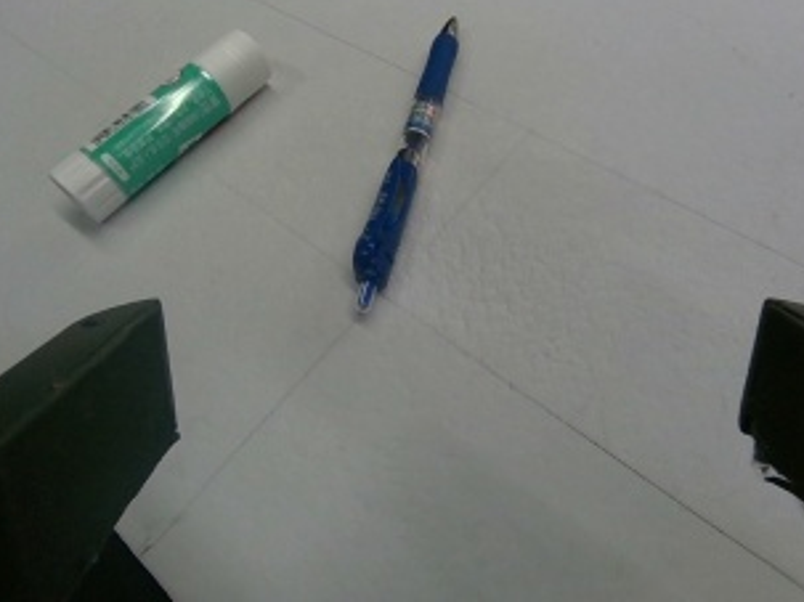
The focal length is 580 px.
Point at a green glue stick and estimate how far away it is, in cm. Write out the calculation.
Location: (152, 133)
Edge pixels: (73, 198), (258, 50)
Apparent span = sqrt((258 - 73)**2 + (198 - 50)**2) = 237 px
Actual span ~ 9.5 cm
Depth = focal length * actual span / apparent span = 580 * 9.5 / 237 = 23.2 cm
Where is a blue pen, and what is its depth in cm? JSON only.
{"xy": [372, 253], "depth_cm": 19.5}
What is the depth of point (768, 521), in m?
0.16
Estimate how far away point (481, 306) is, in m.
0.20
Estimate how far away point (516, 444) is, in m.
0.17
